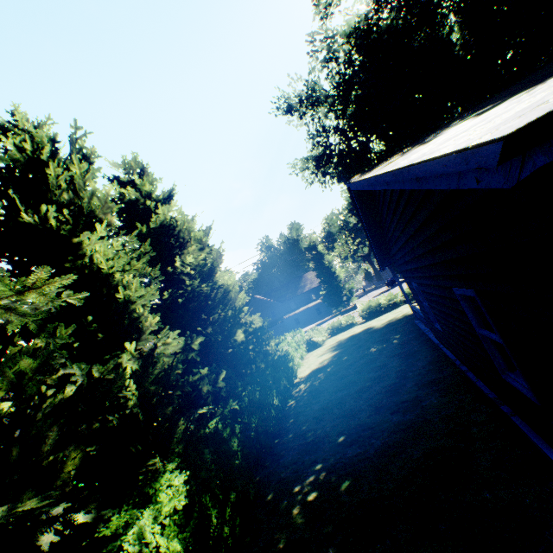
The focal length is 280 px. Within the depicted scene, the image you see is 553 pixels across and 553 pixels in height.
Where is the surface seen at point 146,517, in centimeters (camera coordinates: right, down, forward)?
(-175, 323, 371)

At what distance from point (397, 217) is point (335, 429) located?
5935mm

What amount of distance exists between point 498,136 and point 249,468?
8.56 metres

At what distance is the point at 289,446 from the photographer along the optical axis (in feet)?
26.4

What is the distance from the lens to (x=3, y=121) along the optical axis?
7.86 m

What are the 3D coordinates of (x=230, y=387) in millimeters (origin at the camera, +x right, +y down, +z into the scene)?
(-1736, 4169, 10383)

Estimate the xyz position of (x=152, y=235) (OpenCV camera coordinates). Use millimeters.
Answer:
(-5626, -1862, 12547)

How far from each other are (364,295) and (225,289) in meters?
61.7

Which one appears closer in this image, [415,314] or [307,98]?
[415,314]

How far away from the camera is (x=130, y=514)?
3959 mm

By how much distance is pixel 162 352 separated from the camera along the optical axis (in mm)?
7754

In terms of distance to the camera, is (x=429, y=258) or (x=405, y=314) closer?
(x=429, y=258)

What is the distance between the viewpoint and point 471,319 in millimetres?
4508

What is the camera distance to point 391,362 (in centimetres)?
1114

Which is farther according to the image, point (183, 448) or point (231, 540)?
point (183, 448)

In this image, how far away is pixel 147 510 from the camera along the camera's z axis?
414cm

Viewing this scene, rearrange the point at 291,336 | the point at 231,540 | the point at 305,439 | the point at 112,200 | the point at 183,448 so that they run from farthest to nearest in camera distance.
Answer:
the point at 291,336 > the point at 112,200 > the point at 305,439 > the point at 183,448 > the point at 231,540

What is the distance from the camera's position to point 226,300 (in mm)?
16844

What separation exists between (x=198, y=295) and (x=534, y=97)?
455 inches

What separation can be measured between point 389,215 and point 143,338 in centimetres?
726

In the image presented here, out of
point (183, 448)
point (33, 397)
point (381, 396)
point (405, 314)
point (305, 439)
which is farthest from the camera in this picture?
point (405, 314)

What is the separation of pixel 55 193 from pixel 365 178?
327 inches

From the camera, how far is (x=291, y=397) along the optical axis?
12773mm
